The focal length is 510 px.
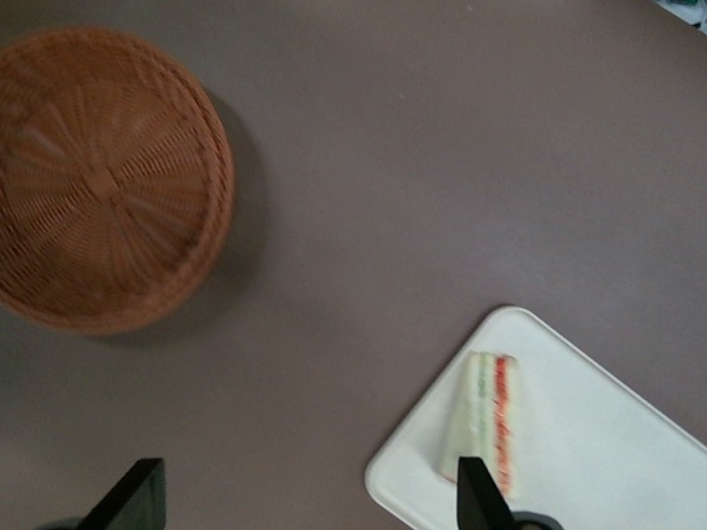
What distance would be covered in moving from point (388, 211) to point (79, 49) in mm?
338

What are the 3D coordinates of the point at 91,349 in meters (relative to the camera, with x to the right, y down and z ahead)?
(-0.285, 0.092, 0.569)

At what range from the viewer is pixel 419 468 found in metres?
0.549

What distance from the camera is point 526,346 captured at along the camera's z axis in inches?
20.88

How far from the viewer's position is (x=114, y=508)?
0.117 meters

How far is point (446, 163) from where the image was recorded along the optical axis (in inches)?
20.58

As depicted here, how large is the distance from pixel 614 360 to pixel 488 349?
135mm

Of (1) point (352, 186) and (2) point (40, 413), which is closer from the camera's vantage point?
(1) point (352, 186)

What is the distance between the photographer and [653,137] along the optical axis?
50.4cm

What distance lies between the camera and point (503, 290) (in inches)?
20.84

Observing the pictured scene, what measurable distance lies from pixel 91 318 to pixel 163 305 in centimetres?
7.6

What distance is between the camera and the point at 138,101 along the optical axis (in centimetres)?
52.6

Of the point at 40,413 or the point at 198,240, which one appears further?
the point at 40,413

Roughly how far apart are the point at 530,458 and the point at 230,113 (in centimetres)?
48.6

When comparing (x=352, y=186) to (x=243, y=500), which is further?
(x=243, y=500)

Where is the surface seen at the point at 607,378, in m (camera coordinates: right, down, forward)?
(0.271, 0.121, 0.527)

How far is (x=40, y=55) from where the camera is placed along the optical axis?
50.1 cm
